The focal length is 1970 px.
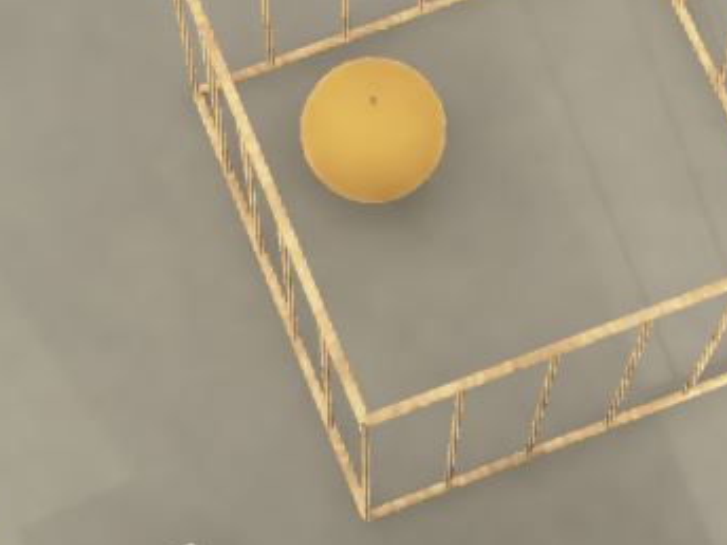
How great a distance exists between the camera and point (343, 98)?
1.046 metres

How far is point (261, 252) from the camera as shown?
108.0 cm

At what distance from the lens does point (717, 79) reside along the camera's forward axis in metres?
1.112

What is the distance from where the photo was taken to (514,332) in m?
1.076

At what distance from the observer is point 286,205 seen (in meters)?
1.101
